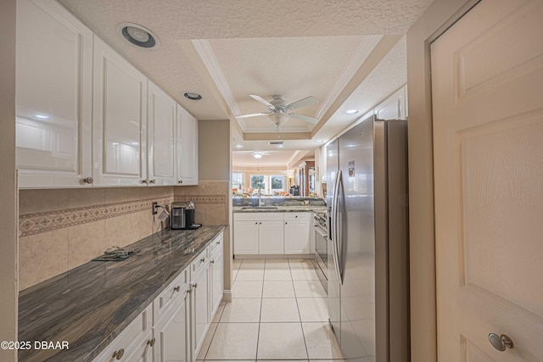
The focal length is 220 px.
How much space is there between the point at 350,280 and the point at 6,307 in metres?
1.58

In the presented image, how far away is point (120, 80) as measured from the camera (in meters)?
1.35

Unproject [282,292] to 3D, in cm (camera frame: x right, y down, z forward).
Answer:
(15, 143, 289)

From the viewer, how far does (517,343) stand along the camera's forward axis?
69 cm

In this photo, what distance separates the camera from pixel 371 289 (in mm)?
1247

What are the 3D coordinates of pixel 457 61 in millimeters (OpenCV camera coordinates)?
(770, -495, 930)

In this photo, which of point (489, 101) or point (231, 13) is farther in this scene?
point (231, 13)

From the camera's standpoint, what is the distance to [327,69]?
7.01 ft

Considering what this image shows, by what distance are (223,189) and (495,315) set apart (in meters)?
2.47

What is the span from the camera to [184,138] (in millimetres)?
2369

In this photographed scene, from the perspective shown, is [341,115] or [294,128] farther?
[294,128]

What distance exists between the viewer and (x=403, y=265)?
1227 millimetres

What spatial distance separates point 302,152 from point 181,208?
4.79m

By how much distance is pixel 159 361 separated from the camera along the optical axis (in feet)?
3.73

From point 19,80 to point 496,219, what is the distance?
1708 mm

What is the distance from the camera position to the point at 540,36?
65 cm

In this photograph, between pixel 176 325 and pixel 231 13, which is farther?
pixel 176 325

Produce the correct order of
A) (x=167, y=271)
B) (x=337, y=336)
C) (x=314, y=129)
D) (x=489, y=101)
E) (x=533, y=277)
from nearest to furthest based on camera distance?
(x=533, y=277) → (x=489, y=101) → (x=167, y=271) → (x=337, y=336) → (x=314, y=129)

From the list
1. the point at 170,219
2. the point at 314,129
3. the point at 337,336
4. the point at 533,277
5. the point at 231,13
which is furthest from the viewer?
the point at 314,129

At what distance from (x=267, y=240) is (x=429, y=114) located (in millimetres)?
3432

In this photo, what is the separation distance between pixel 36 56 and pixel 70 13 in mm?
330

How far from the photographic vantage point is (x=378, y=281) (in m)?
1.21

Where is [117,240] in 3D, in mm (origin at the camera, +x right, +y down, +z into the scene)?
(-1188, 458, 1735)
